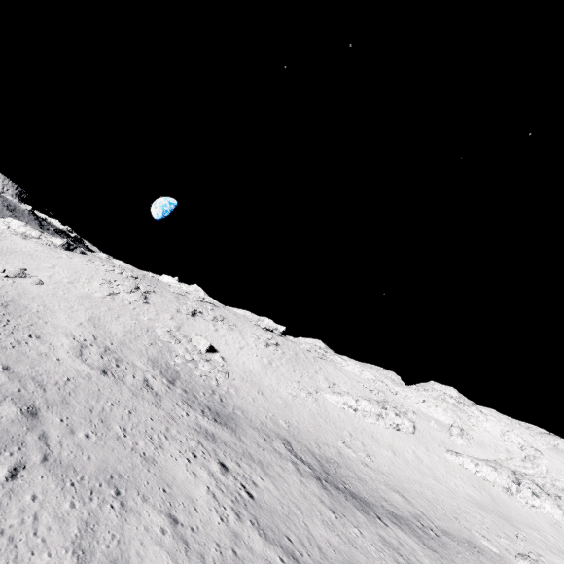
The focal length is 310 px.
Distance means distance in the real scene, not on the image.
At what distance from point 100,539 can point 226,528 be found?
5153 millimetres

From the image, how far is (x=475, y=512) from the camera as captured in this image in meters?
29.6

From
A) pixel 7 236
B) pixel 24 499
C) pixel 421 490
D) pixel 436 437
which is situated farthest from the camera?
pixel 7 236

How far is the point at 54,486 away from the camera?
11.2 m

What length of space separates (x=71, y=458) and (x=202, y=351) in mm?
23600

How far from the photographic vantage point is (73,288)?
36.2 metres

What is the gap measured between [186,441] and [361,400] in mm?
29044

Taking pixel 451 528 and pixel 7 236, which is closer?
pixel 451 528

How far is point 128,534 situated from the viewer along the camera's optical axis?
10763 mm

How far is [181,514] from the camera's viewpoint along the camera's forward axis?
1272 centimetres

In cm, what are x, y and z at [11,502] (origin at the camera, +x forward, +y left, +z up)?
(985, 897, -733)

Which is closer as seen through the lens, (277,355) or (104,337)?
(104,337)

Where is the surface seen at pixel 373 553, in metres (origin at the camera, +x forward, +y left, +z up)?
(16.58, -4.88, -14.63)

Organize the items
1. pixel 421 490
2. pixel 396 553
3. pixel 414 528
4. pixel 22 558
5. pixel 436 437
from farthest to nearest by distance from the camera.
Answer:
pixel 436 437 → pixel 421 490 → pixel 414 528 → pixel 396 553 → pixel 22 558

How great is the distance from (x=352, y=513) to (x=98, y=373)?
1959cm

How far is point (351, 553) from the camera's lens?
51.1ft

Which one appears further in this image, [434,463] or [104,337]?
[434,463]

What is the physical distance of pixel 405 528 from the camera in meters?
22.0

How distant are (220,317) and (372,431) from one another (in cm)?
2635

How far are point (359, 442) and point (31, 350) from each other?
1259 inches

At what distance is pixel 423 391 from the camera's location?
55253 millimetres

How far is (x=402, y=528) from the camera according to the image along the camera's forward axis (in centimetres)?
2177

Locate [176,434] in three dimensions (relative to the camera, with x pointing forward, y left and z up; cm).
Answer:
(1875, 653, -945)
